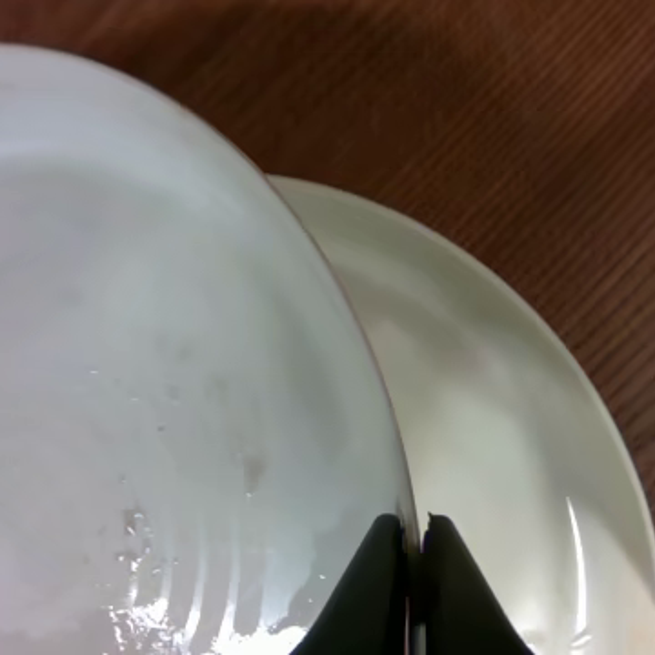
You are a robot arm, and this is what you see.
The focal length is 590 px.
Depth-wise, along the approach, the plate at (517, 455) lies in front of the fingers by 4 centimetres.
